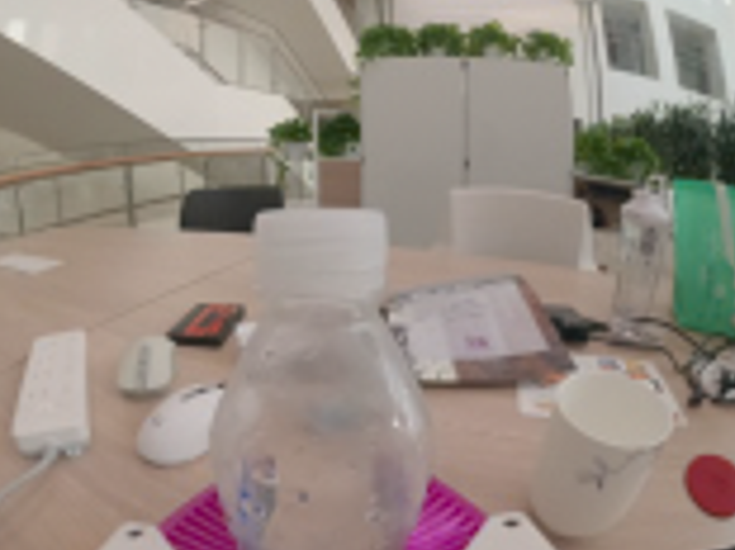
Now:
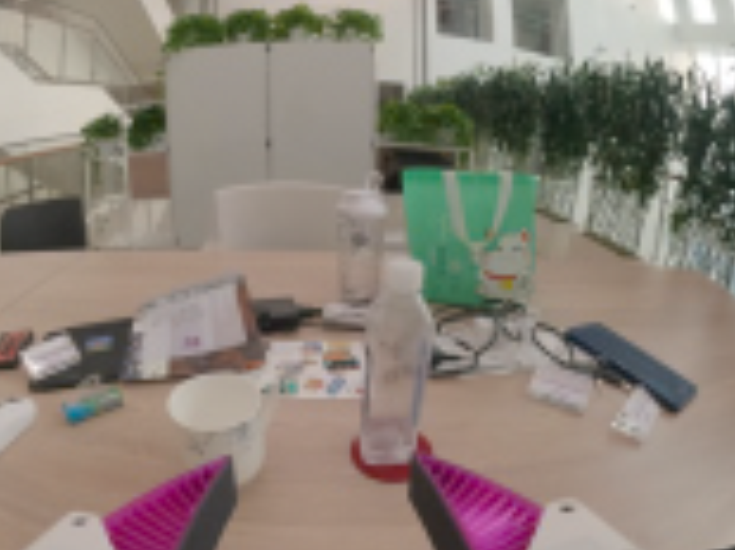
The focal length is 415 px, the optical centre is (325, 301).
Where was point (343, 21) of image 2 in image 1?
[535, 42]
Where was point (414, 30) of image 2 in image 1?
[586, 63]
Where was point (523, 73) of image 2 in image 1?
[696, 111]
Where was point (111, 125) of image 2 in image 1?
[300, 129]
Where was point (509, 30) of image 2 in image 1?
[672, 67]
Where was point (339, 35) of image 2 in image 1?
[532, 56]
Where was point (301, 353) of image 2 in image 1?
[600, 368]
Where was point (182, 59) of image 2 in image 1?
[377, 68]
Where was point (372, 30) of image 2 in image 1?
[562, 54]
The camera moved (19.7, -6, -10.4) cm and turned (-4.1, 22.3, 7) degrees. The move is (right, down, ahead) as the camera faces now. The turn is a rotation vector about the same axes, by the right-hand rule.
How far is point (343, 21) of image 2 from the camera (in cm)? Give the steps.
Same point in image 1: (535, 42)
Lens distortion: too large to triangulate
Depth by eye ≈ 260.7 cm
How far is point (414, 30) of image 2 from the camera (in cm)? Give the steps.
Same point in image 1: (586, 63)
Lens distortion: too large to triangulate
Depth by eye ≈ 604.6 cm
